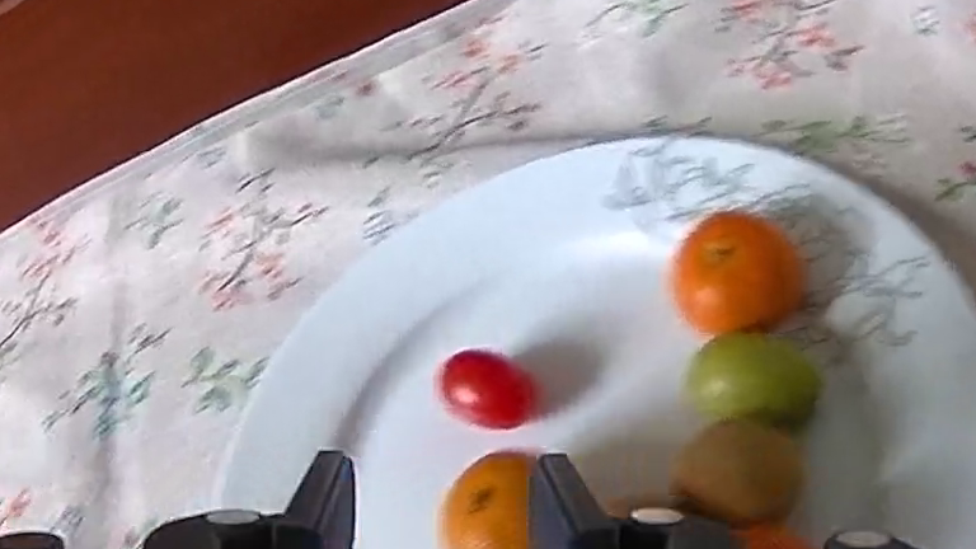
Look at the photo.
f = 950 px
Measured along its longest side, the cherry tomato seen at (483, 388) is about 2.8 centimetres.
The span of the cherry tomato seen at (483, 388) from edge to edge is 2.0 centimetres.
Of the cherry tomato seen at (483, 388) and the white plate seen at (947, 313), the one in front from the camera's view is the white plate.
